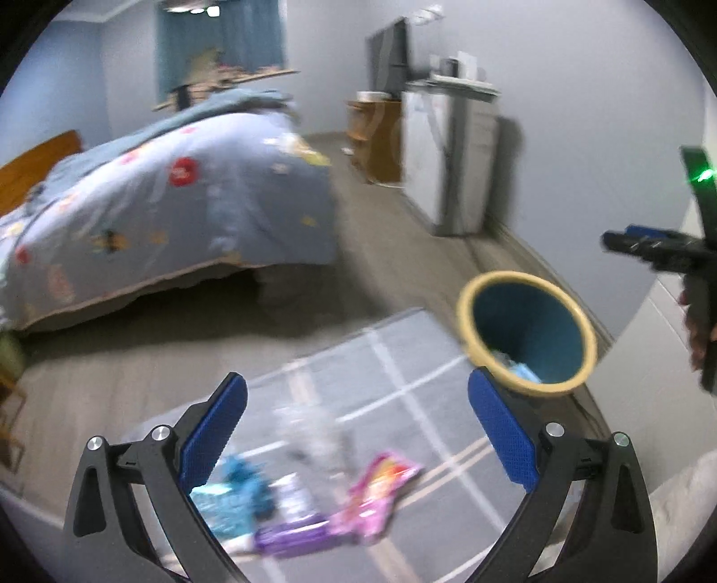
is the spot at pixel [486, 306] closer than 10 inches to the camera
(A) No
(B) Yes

(A)

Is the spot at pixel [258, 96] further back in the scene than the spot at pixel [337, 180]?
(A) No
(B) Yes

(A)

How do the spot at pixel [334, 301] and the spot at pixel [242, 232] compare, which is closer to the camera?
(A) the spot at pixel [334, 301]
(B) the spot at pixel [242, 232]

(B)

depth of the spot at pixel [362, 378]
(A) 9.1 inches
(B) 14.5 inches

(B)

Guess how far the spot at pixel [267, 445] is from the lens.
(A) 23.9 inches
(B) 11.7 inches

(B)

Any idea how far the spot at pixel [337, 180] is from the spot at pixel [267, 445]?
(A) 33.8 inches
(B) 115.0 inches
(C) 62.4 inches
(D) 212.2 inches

(C)

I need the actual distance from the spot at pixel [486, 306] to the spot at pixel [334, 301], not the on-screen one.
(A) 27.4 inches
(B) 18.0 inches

(B)

